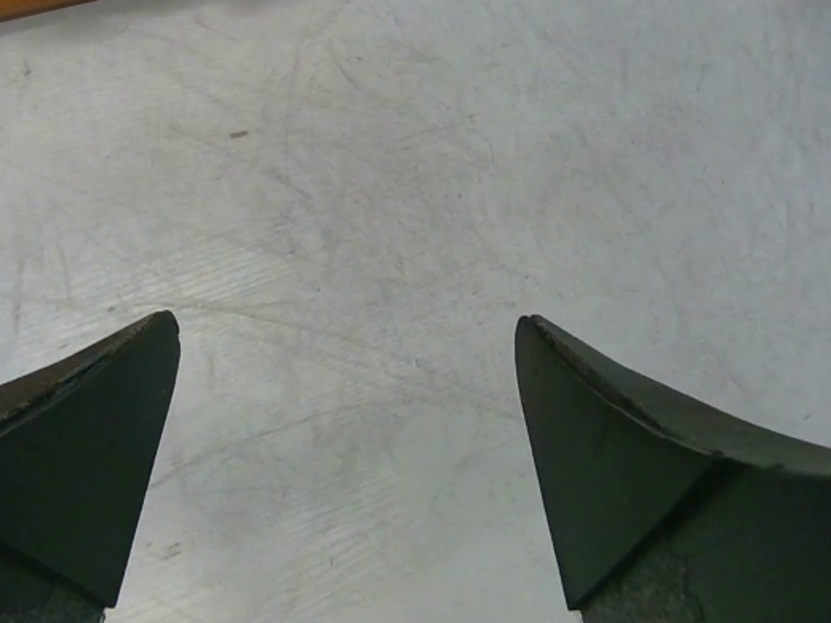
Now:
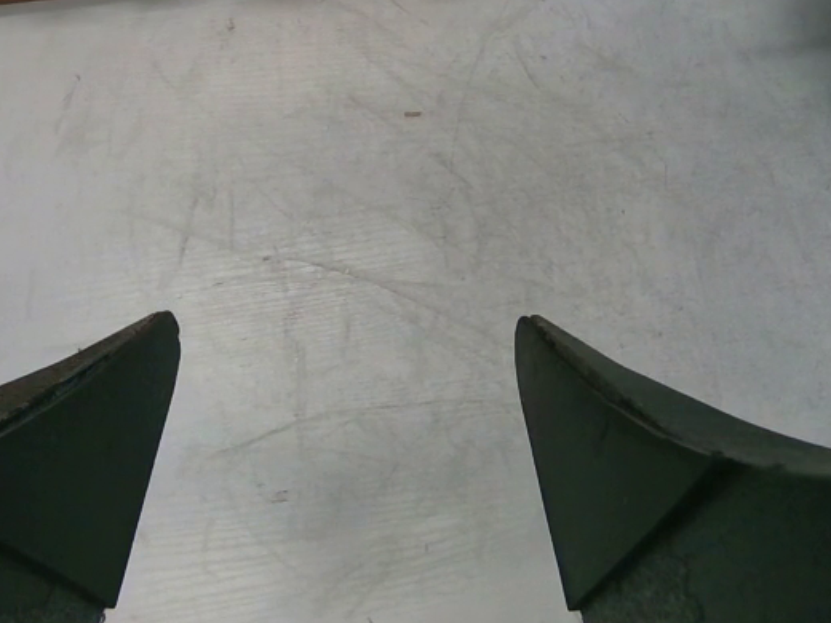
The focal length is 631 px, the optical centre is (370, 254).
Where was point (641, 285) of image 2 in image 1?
[488, 262]
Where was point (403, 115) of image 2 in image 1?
[229, 137]
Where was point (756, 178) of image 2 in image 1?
[572, 143]
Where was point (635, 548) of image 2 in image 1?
on the gripper
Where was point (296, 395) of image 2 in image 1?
[170, 443]
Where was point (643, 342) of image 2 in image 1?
[499, 316]
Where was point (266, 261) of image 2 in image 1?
[111, 312]
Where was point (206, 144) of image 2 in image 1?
[22, 201]
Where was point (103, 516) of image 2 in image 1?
on the gripper
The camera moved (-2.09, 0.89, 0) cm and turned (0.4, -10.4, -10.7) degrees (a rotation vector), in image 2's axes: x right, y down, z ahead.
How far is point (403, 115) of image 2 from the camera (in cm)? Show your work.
Same point in image 1: (229, 137)
Lens distortion: small
With the camera's turn undone = (229, 137) rotated by (-0.4, 10.4, 10.7) degrees = (368, 131)
Shift in x = 368 − 403 = -35 px
Pixels from centre = 368 − 370 = -2 px
Depth = (focal length × move right − pixels from centre × move ahead) / shift = (631 × (-2.09) − (-2) × 0) / (-35) = (-1318.79 − 0) / (-35) = -1318.79 / (-35) = 37.7 cm
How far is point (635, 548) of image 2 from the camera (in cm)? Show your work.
Same point in image 1: it moves with the camera, so can't triangulate
Depth by eye ≈ 8.3 cm
